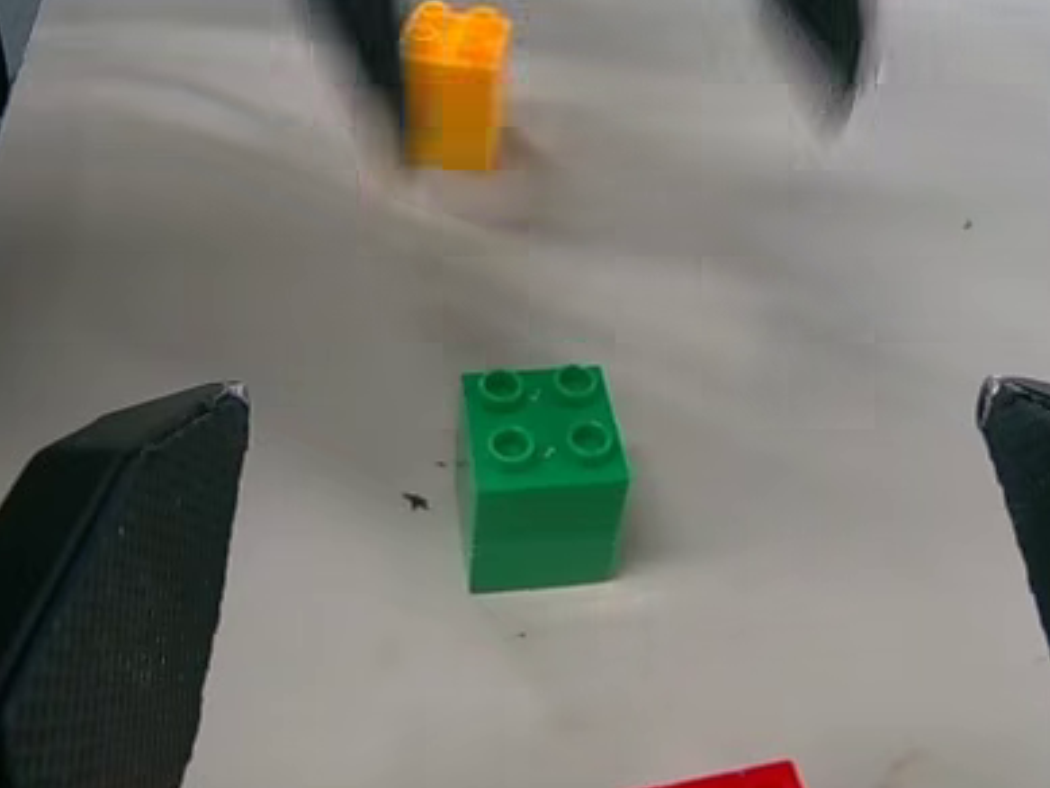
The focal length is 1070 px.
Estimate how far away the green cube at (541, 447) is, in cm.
21.0
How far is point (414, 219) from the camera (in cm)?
29.1
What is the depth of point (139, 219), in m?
0.286
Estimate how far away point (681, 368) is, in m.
0.257
